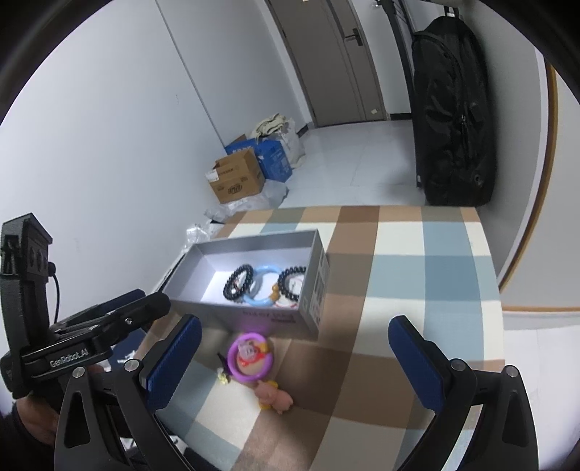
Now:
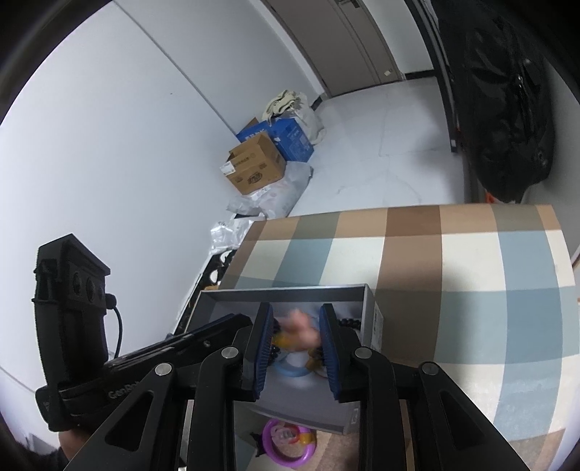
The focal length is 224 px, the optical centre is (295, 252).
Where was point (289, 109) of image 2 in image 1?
[277, 132]
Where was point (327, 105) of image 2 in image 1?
[312, 134]
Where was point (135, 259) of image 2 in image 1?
[113, 242]
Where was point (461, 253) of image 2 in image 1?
[392, 233]
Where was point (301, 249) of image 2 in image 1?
[273, 229]
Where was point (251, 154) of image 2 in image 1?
[236, 167]
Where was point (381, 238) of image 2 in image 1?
[334, 223]
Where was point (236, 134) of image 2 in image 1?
[225, 146]
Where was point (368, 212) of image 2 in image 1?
[327, 208]
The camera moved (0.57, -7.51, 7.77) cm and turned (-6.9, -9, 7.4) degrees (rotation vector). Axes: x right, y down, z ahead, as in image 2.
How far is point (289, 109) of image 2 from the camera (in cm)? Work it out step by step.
In image 1: (277, 132)
Lens distortion: too large to triangulate
Depth ≈ 115.2 cm
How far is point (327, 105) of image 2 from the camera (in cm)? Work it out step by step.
In image 1: (312, 134)
Lens distortion: too large to triangulate
Depth ≈ 186.8 cm
